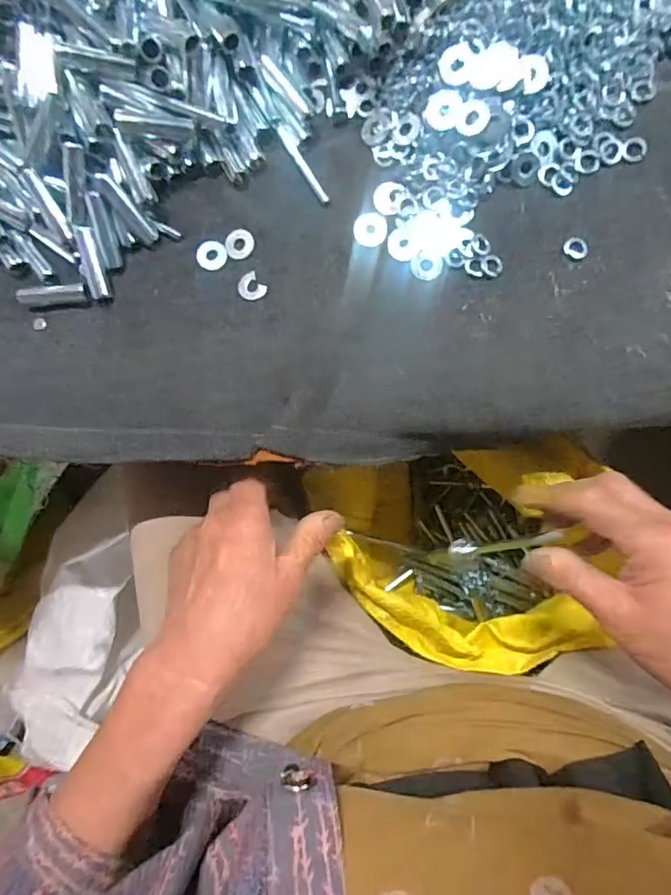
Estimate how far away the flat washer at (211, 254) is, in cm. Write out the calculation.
Edge pixels: (195, 256), (227, 256)
Physical size ~ 2.0 cm
Apparent size = 227 - 195 = 32 px
Focal length ~ 510 px
Distance = focal length * physical size / apparent size = 510 * 2.0 / 32 = 31.9 cm
